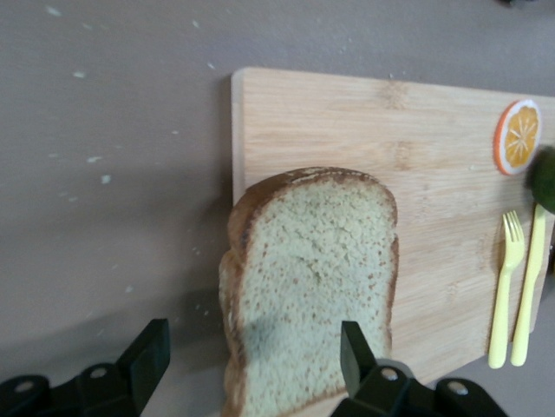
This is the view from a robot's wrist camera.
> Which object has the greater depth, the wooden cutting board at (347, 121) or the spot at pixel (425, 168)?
the spot at pixel (425, 168)
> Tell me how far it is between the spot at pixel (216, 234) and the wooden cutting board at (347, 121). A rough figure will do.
4 in
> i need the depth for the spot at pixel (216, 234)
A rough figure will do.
7 in
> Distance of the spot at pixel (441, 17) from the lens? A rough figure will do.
9 in
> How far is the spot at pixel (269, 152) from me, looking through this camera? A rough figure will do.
7 in
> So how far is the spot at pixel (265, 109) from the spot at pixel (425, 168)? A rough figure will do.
5 in
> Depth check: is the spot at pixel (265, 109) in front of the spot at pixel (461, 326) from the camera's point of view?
yes
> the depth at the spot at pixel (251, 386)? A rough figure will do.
7 in
